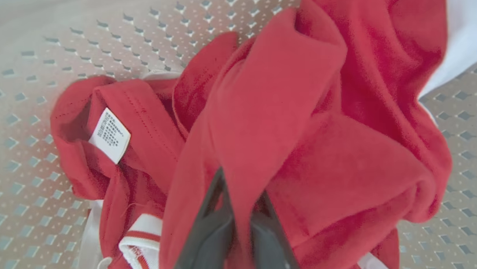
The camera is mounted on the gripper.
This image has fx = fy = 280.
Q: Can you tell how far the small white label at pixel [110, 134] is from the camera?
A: Approximately 18.8 cm.
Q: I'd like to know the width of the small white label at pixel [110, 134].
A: Around 2.6 cm across.
